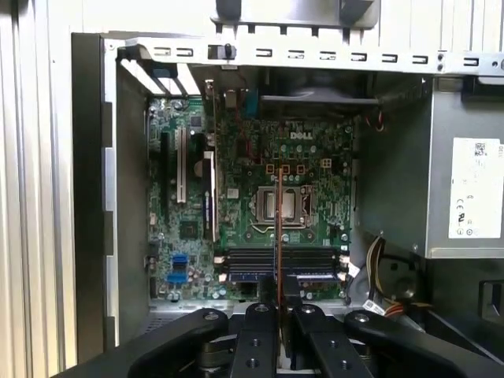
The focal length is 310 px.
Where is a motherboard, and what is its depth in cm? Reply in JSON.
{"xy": [216, 165], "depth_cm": 30.4}
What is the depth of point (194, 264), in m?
0.379
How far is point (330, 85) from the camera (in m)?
0.232
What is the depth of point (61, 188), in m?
0.378
